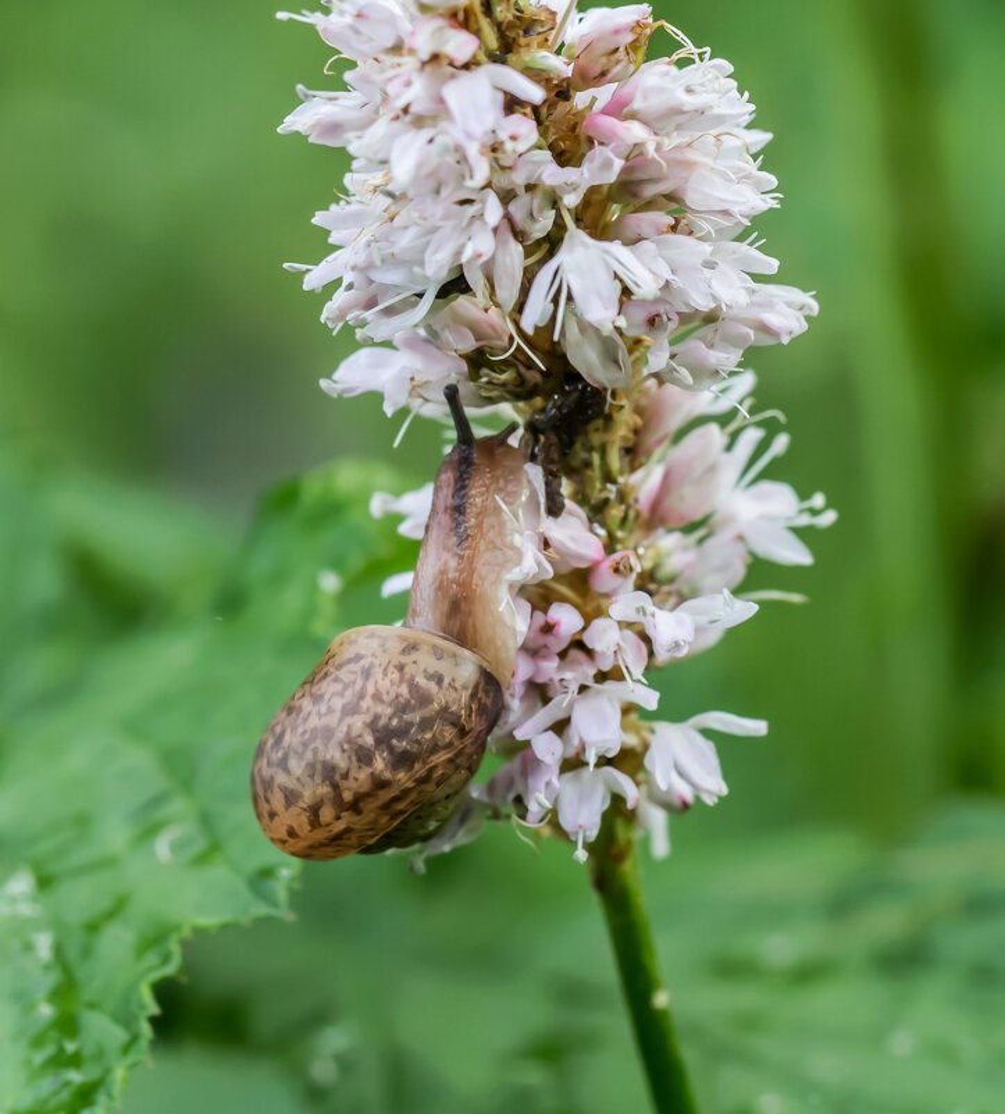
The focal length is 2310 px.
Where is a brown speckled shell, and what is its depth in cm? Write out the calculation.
Pixel: (374, 743)
Edge pixels: (268, 837), (474, 654)
Size in pixels = √((474 - 268)² + (837 - 654)²) = 276 px
Real size ≈ 1.1 cm
Distance from the camera = focal length · real size / size in pixels = 2310 · 1.1 / 276 = 9.2 cm
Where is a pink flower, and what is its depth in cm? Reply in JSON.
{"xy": [692, 757], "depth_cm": 9.4}
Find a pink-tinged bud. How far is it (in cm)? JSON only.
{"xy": [687, 479], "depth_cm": 9.9}
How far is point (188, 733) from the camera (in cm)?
11.8
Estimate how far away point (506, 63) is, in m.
0.088
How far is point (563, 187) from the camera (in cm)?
8.8
